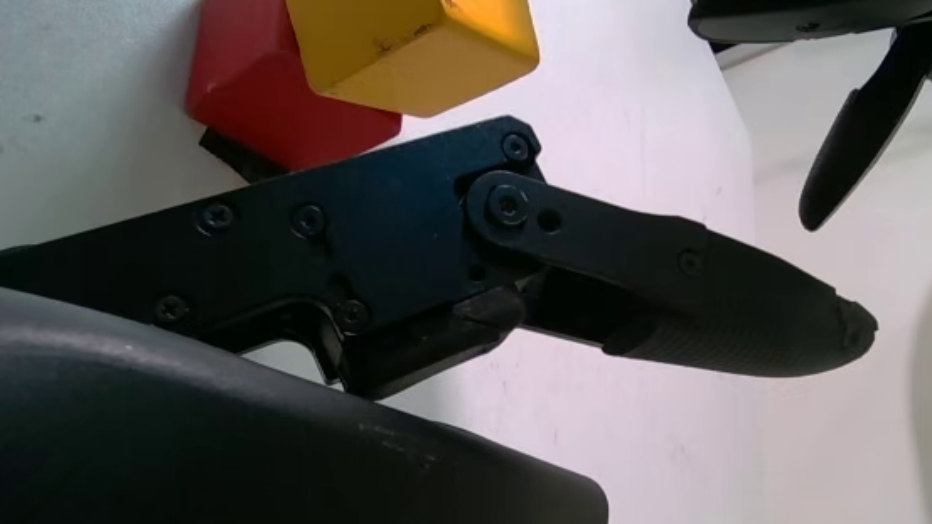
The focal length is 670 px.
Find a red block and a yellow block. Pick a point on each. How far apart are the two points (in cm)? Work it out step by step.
Red block: at (248, 91), depth ≈ 19.1 cm
Yellow block: at (410, 16), depth ≈ 16.1 cm
Gap across the image ≈ 5.4 cm
Depth gap = 19.1 − 16.1 = 3.0 cm
Straight-line distance = √(gap across the image² + depth gap²) = √(5.4² + 3.0²) = 6.2 cm
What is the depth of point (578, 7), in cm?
47.7
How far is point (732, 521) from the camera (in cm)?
51.0
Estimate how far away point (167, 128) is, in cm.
19.5
